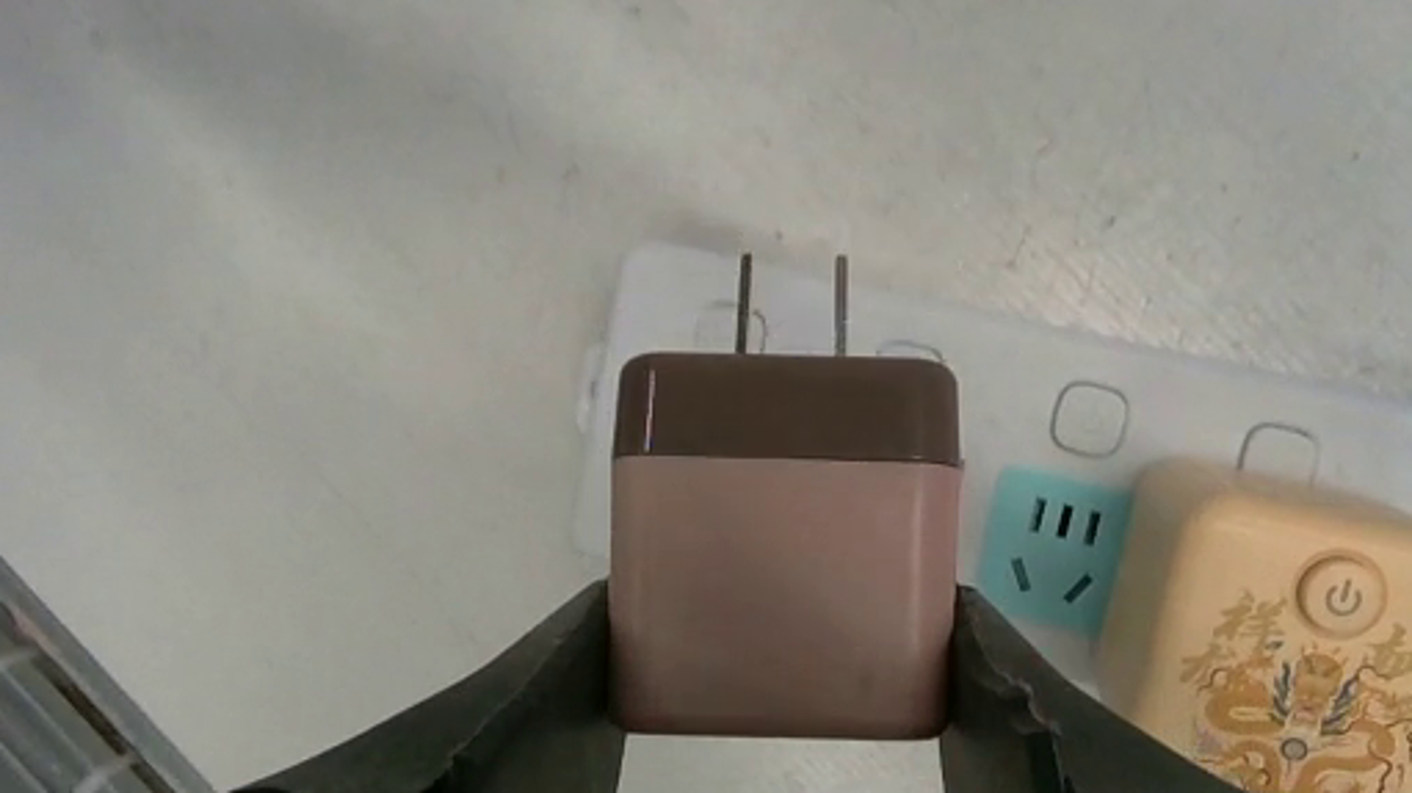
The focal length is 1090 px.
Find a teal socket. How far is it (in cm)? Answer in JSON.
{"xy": [1054, 553], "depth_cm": 24.7}
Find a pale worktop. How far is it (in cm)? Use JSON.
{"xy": [1385, 53], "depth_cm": 25.4}
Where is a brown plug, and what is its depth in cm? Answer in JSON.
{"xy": [777, 542], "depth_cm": 12.5}
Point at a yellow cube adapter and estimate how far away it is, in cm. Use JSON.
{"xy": [1302, 639], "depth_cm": 18.4}
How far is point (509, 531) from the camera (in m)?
0.30
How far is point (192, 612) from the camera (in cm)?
31.4
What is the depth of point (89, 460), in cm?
31.3
